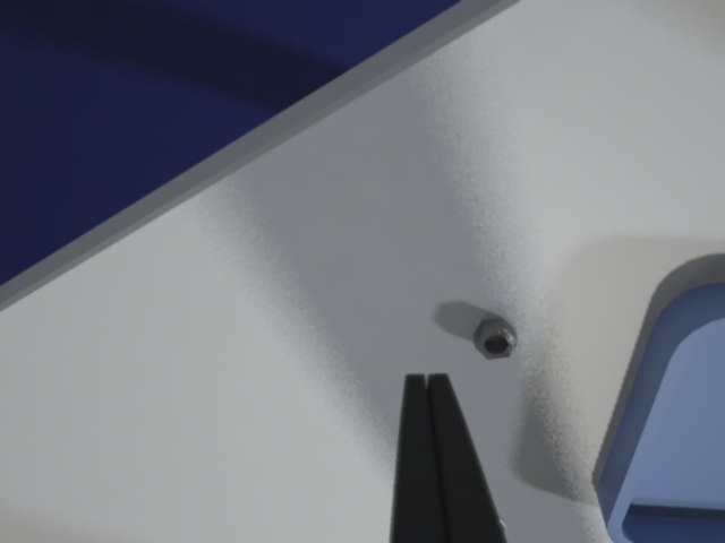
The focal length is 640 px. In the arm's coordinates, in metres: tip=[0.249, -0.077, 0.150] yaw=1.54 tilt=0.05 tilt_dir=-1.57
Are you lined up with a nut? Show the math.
Nut: at (495, 346)
Spot straight below the gripper: (420, 244)
Error right in the image: about 0.027 m
Error up in the image: about -0.040 m
Image right, in the arm's axes = (cos(yaw), sin(yaw)) = (cos(1.54), sin(1.54)) = (0.031, 1.000)
Image up, in the arm's axes = (-sin(yaw), cos(yaw)) = (-1.000, 0.031)
Move = error right * image right + error up * image up = 0.027 * (0.031, 1.000) + (-0.040) * (-1.000, 0.031) = (0.041, 0.026) m
Target = tip + move = (0.249, -0.077) + (0.041, 0.026) = (0.290, -0.051) m
Length of the move = sqrt(0.041^2 + 0.026^2) = 0.049 m
Lined up (within 0.02 m)? 0.049 >= 0.02, so no
